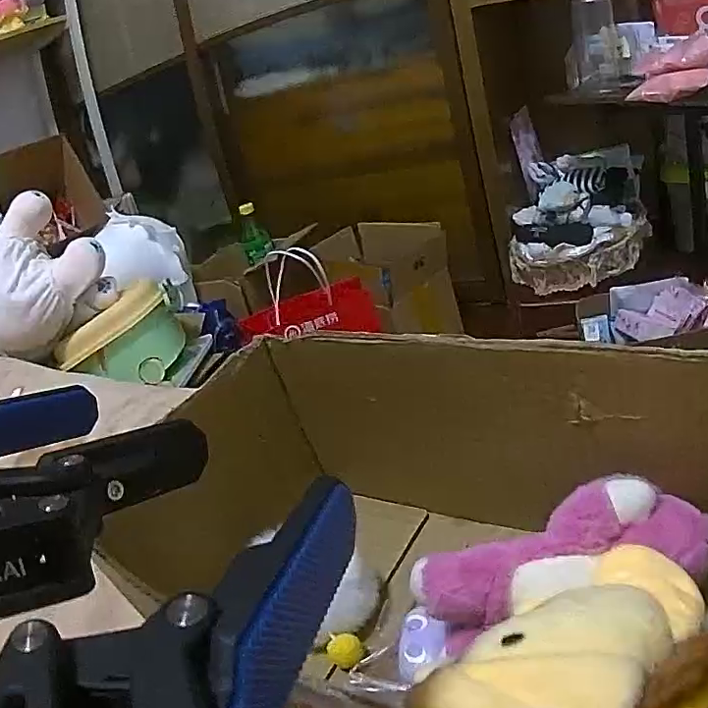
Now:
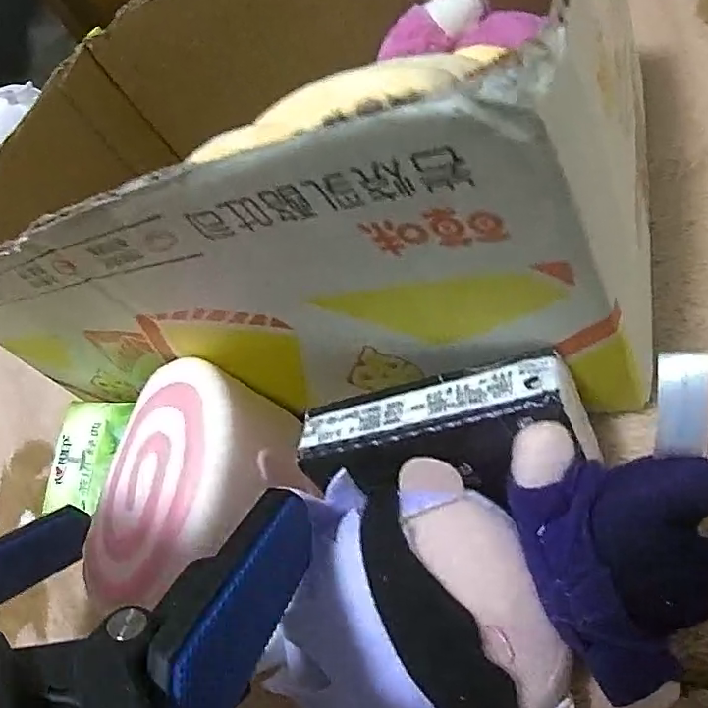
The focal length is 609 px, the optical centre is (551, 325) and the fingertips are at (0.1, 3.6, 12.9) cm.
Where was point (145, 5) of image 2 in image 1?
[334, 342]
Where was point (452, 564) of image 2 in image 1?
out of view
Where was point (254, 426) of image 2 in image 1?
out of view
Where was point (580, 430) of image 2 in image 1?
out of view
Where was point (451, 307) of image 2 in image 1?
out of view
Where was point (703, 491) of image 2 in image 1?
out of view
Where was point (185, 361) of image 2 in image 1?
out of view
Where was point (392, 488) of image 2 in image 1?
out of view
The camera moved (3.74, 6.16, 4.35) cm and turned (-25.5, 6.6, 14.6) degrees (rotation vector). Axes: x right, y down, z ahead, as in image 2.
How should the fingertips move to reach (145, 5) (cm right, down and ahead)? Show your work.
Same point in image 1: (334, 342)
Lens distortion: too large to triangulate
Estimated depth ≈ 18.8 cm
Right of the camera ≈ -17.2 cm
Down from the camera ≈ -13.6 cm
Offset = (right, down, depth) - fingertips = (-17.2, -13.6, 18.8) - (0.1, 3.6, 12.9) = (-17.3, -17.2, 5.9) cm
Between the fingers? no
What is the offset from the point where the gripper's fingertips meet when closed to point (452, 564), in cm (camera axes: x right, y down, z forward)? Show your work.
Same point in image 1: out of view, so can't triangulate
Estimated depth ≈ 11.0 cm
Right of the camera ≈ -1.9 cm
Down from the camera ≈ 4.6 cm
Offset = (right, down, depth) - fingertips = (-1.9, 4.6, 11.0) - (0.1, 3.6, 12.9) = (-2.0, 1.0, -1.9) cm
Between the fingers? maybe
